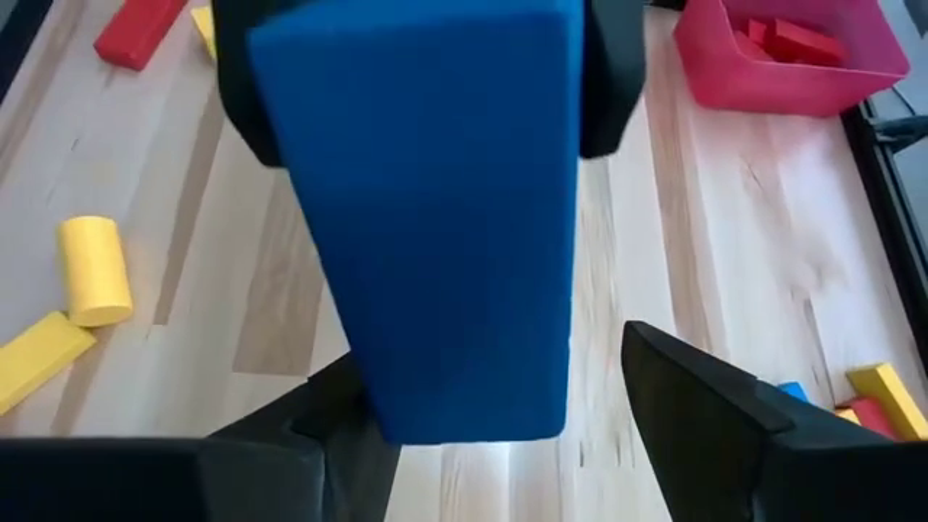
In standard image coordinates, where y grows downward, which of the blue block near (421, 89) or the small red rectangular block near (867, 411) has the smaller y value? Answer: The blue block.
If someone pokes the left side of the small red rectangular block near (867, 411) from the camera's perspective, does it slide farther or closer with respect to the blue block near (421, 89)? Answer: Farther.
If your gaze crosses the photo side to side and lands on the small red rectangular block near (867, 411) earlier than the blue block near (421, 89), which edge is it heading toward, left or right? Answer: Left.
